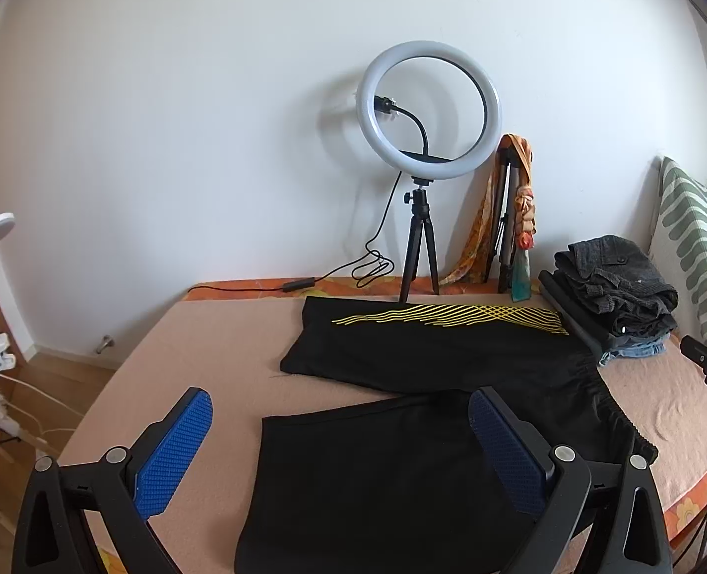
Question: Give me the range from the camera to the shorts at (x=396, y=477).
[A] 26.0 cm
[B] 10.9 cm
[C] 16.8 cm
[D] 40.2 cm
Answer: A

Question: Checking: how far is the spot at (x=416, y=241) from my camera right now?
[A] 18.0 cm
[B] 95.3 cm
[C] 31.4 cm
[D] 54.7 cm
Answer: D

Question: Please tell me the depth of the spot at (x=185, y=244) as seen from the camera.
[A] 111.4 cm
[B] 39.7 cm
[C] 66.5 cm
[D] 186.6 cm
Answer: C

Question: What's the range from the camera to the spot at (x=543, y=379)?
[A] 7.6 cm
[B] 16.4 cm
[C] 35.4 cm
Answer: C

